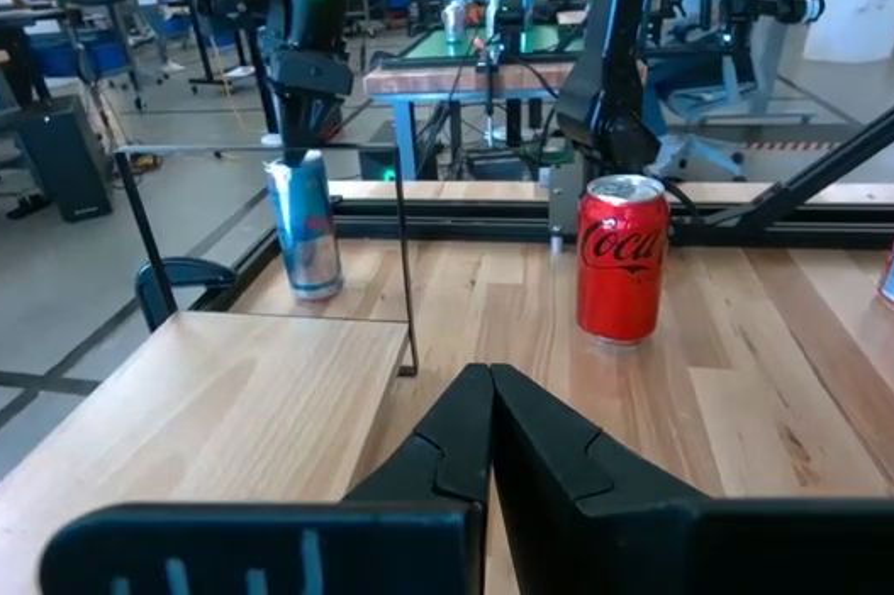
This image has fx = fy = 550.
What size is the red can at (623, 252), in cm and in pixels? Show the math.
True size ≈ 12.8 cm
Opposite edges: (621, 341), (625, 175)
Apparent size = √((625 − 621)² + (341 − 175)²) = 166 px
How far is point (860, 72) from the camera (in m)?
4.37
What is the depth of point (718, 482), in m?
0.33
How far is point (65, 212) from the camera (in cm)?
314.0
